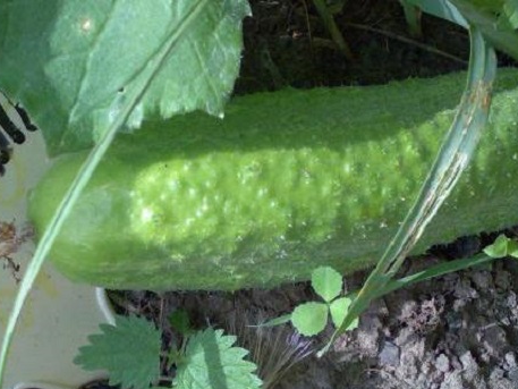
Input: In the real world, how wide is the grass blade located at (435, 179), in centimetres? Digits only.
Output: 0.5
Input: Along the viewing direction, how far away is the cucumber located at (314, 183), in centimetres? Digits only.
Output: 28.9
